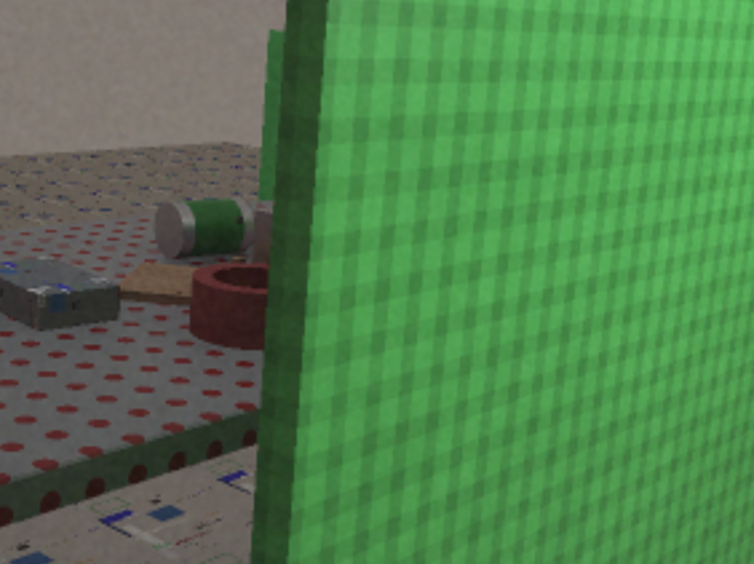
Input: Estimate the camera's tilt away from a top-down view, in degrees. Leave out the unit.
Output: 77
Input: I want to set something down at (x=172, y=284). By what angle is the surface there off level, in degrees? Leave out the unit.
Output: 2
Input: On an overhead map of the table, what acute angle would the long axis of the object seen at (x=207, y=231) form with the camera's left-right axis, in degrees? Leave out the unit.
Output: 41
